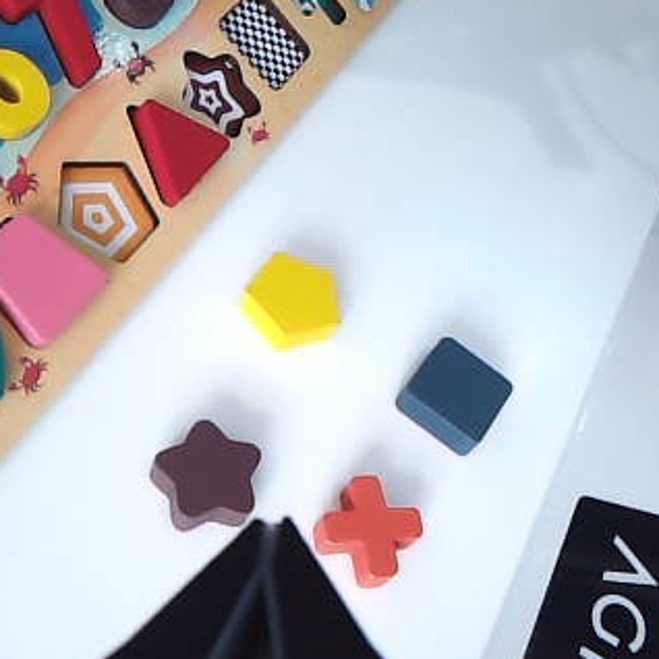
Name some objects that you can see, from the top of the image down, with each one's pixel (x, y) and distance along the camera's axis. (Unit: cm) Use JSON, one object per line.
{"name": "brown star block", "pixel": [216, 88], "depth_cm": 37.0}
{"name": "red triangle block", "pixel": [179, 150], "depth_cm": 34.4}
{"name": "yellow pentagon block", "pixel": [293, 301], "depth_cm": 34.1}
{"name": "dark blue square block", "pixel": [454, 396], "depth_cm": 34.3}
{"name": "brown star block", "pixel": [206, 477], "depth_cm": 30.0}
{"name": "red cross block", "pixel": [367, 529], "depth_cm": 31.0}

